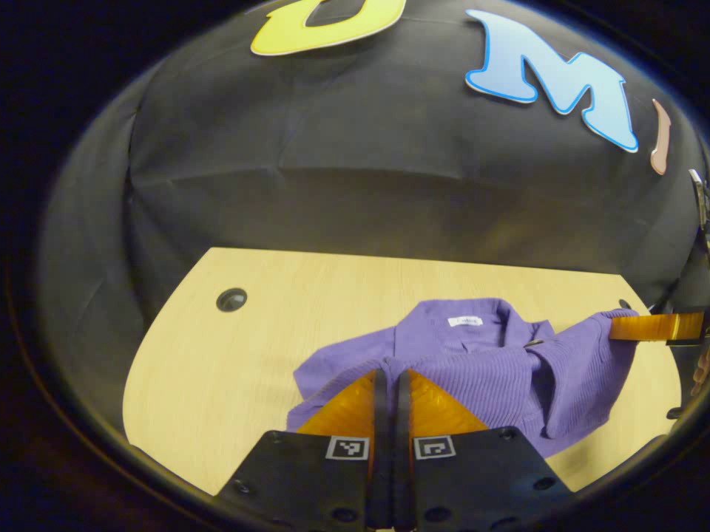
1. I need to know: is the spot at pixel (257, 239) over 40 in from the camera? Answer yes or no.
No
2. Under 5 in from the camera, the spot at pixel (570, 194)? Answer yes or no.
No
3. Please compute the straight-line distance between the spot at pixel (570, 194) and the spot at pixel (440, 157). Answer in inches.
11.3
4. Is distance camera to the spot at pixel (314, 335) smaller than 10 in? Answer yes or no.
No
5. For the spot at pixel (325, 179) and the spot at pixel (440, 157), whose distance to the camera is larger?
spot at pixel (325, 179)
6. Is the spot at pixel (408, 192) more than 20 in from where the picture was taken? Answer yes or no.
No
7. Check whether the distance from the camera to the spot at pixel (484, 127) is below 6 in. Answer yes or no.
No
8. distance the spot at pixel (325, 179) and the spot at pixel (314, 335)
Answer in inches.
11.7
